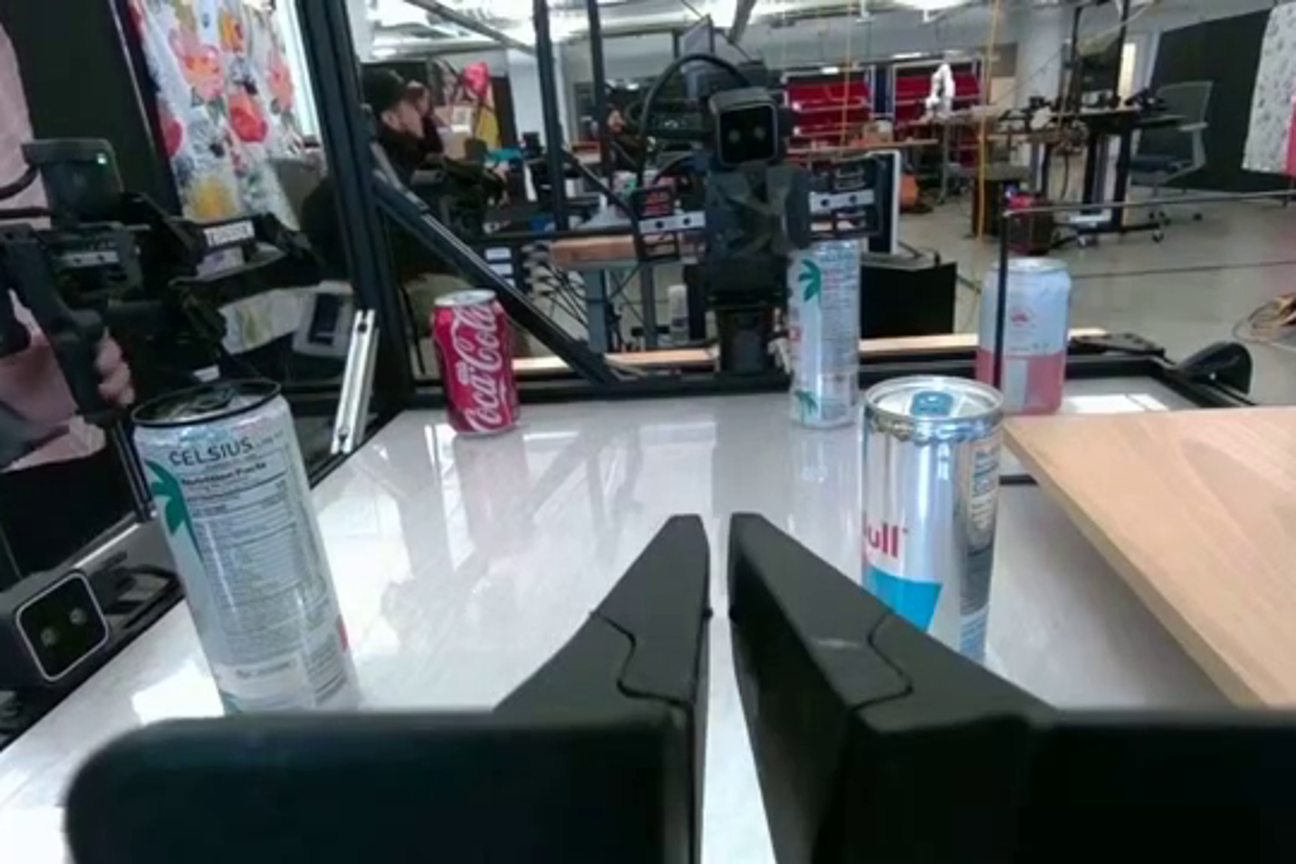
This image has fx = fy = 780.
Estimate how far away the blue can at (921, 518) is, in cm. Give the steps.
True size ≈ 4.9 cm
Edge pixels: (863, 518), (995, 519)
Apparent size = √((995 − 863)² + (519 − 518)²) = 132 px
Distance from the camera = focal length × true size / apparent size = 780 × 4.9 / 132 = 29.0 cm
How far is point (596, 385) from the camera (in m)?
0.787
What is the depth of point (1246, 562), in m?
0.339
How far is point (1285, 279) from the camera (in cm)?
363.0
